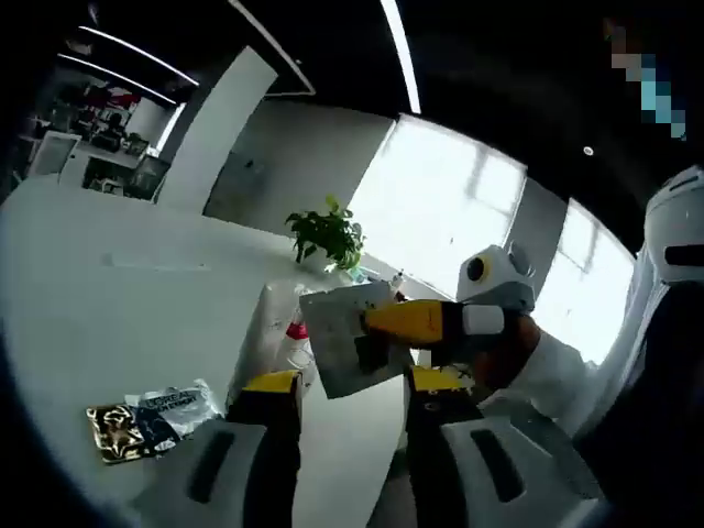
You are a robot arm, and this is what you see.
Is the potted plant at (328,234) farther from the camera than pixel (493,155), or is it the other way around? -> Pixel (493,155)
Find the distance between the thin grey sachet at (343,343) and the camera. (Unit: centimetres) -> About 12.8 centimetres
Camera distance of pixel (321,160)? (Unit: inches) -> About 108.5 inches
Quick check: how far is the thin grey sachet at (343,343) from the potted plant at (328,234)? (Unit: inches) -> About 37.1 inches
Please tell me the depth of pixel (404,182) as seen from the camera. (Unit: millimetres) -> About 2535 millimetres
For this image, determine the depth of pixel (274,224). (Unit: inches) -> About 112.3 inches
